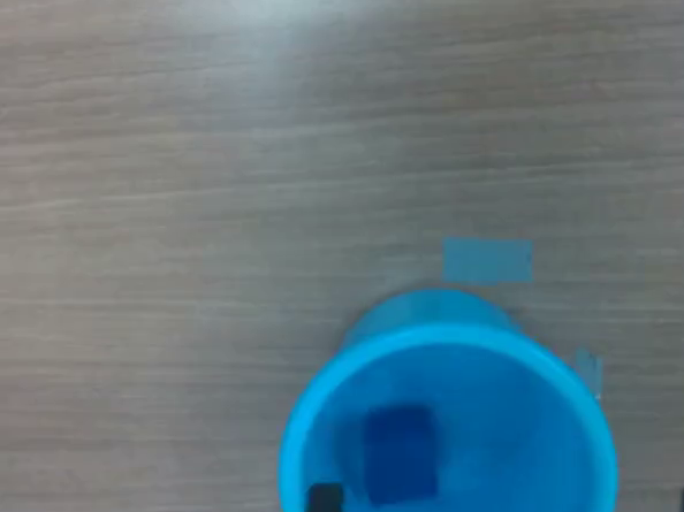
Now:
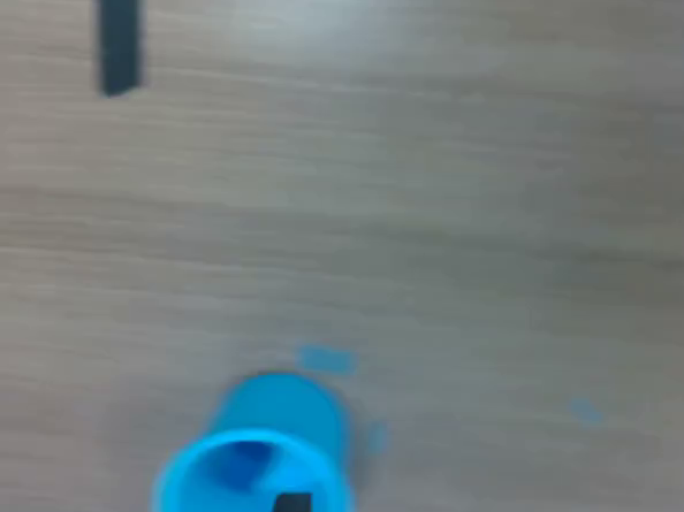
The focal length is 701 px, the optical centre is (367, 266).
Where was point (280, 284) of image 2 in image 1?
[385, 147]
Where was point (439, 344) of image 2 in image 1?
[647, 213]
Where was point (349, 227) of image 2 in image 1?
[486, 29]
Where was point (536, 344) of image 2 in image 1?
out of view
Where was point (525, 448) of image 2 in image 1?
out of view
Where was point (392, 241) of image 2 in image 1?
[555, 42]
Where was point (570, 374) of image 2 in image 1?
out of view
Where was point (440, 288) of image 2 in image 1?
[640, 113]
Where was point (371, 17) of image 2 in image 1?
out of view
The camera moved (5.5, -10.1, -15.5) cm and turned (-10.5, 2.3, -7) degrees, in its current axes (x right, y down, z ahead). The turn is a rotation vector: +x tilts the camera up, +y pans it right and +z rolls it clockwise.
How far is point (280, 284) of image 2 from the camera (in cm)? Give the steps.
Match in image 1: (385, 147)
Lens distortion: small
Corrected for the turn = (385, 147) rotated by (10.5, -2.3, 7) degrees = (380, 11)
Disparity in y = 11 - 284 = -273 px
Pixels from centre = 11 - 266 = -255 px
Depth = (focal length × move down - pixels from centre × move ahead) / disparity = (701 × (-10.1) - (-255) × (-15.5)) / (-273) = (-7080.1 - 3952.5) / (-273) = -11032.6 / (-273) = 40.4 cm
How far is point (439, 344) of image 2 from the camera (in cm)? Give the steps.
Match in image 1: (647, 213)
Lens distortion: small
Corrected for the turn = (647, 213) rotated by (10.5, -2.3, 7) degrees = (634, 116)
Disparity in y = 116 - 344 = -228 px
Pixels from centre = 116 - 266 = -150 px
Depth = (focal length × move down - pixels from centre × move ahead) / disparity = (701 × (-10.1) - (-150) × (-15.5)) / (-228) = (-7080.1 - 2325) / (-228) = -9405.1 / (-228) = 41.3 cm
